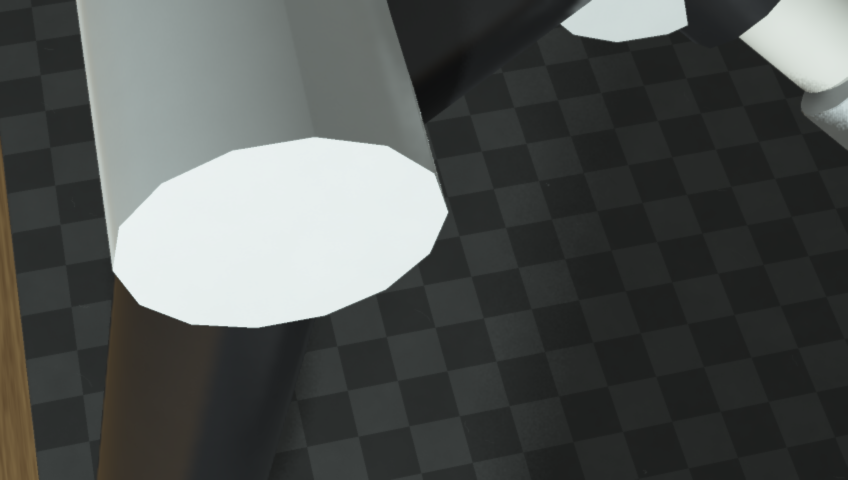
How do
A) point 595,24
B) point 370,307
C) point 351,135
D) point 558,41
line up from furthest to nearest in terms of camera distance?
1. point 558,41
2. point 370,307
3. point 595,24
4. point 351,135

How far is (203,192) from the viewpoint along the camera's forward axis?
0.376 meters

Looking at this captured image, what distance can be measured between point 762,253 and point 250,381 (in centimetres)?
60.0

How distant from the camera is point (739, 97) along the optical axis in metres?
1.096

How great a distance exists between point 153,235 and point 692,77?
0.772 metres

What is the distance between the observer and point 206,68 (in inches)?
14.92

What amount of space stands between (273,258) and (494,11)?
106 millimetres

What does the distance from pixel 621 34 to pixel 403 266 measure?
0.600ft

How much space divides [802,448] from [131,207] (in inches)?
26.12

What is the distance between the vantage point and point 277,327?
474 mm

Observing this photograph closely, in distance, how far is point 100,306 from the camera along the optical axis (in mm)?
985

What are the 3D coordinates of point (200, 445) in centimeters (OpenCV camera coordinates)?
(-7.8, 7.1, 52.9)

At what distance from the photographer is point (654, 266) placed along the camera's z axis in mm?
1016

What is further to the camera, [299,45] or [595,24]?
[595,24]

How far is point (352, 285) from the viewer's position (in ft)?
1.413

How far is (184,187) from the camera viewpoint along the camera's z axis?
1.223ft

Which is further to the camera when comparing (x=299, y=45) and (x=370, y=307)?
(x=370, y=307)

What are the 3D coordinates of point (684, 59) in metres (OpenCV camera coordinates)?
(0.191, -0.132, 1.113)

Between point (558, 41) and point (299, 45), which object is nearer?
point (299, 45)

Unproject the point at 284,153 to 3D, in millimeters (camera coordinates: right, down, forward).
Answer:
(-34, -21, 370)

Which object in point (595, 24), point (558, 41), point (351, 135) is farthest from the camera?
point (558, 41)

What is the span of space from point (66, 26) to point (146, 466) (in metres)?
0.626

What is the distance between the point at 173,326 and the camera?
0.469m
